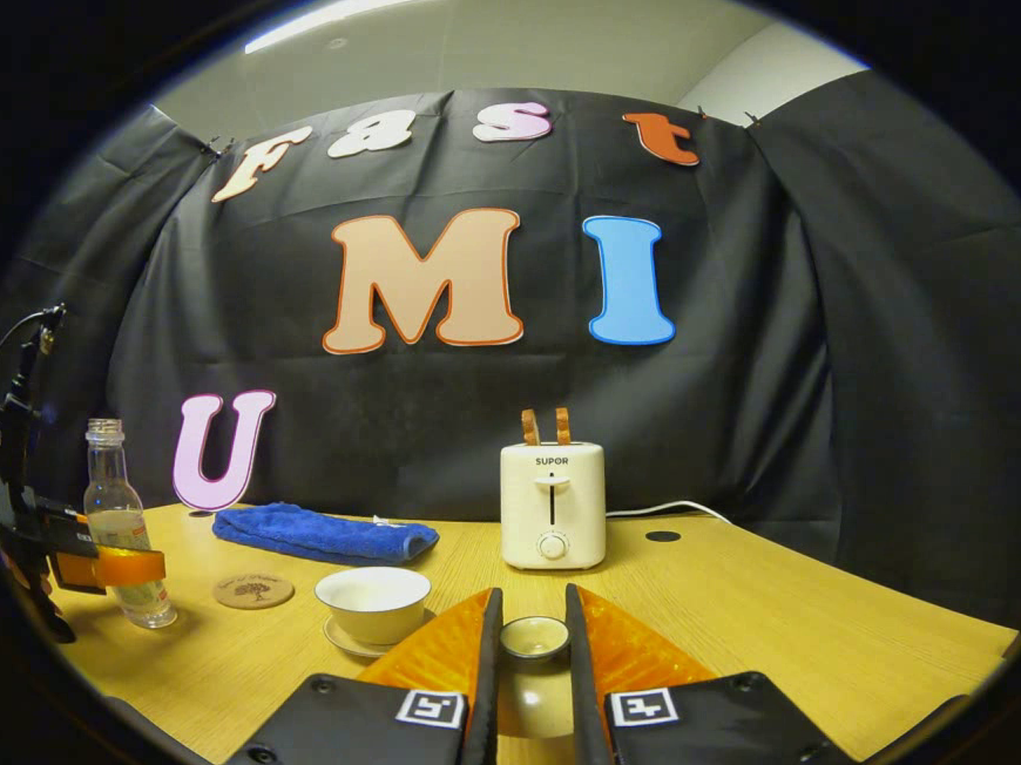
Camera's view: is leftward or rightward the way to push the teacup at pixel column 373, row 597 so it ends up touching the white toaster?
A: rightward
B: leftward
A
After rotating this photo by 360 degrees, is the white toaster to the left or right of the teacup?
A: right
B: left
A
